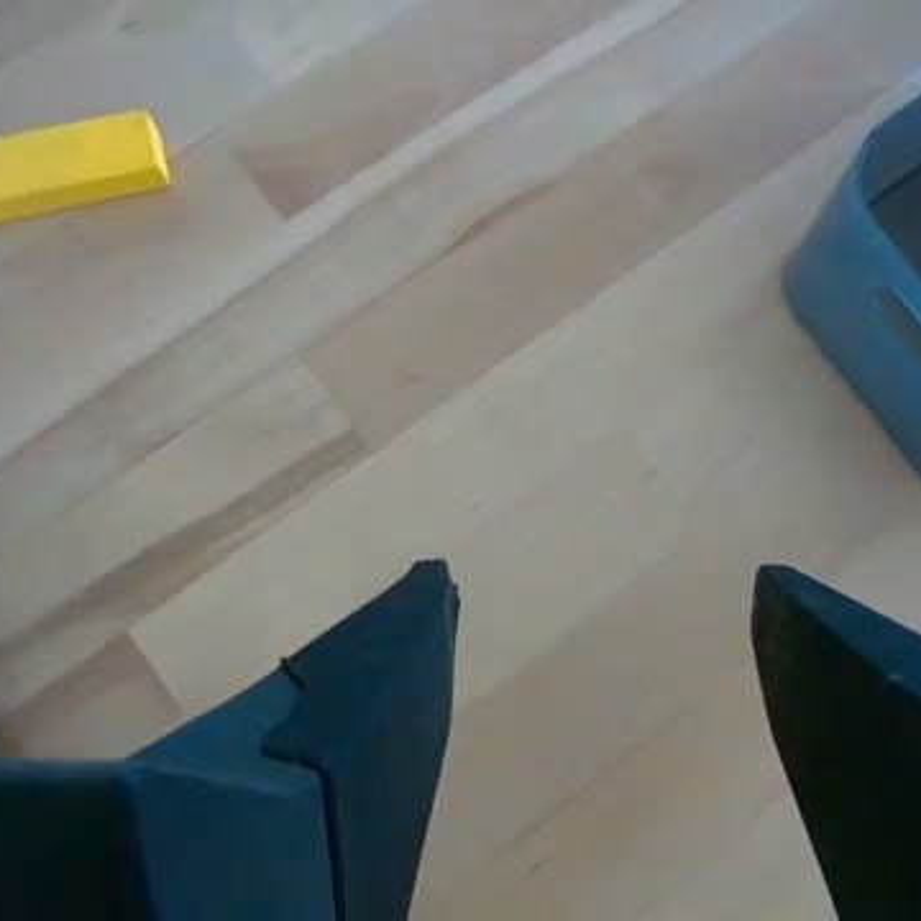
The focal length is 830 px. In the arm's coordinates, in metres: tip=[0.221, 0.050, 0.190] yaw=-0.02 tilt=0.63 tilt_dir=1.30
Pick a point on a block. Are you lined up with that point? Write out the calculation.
Block: pixel (29, 175)
Where the gripper would land if lowered straight down: (456, 659)
Gap right in the image ≈ -0.158 m
Gap up in the image ≈ 0.168 m
Image right, in the arm's axes = (cos(yaw), sin(yaw)) = (cos(-0.02), sin(-0.02)) = (1.000, -0.020)
Image up, in the arm's axes = (-sin(yaw), cos(yaw)) = (0.020, 1.000)
Move = gap right × image right + gap up × image up = -0.158 × (1.000, -0.020) + 0.168 × (0.020, 1.000) = (-0.155, 0.171) m
New position = tip + move = (0.221, 0.050) + (-0.155, 0.171) = (0.066, 0.221) m
Distance to move = √((-0.155)² + 0.171²) = 0.231 m
Lined up (within 0.02 m)? 0.231 ≥ 0.02, so no
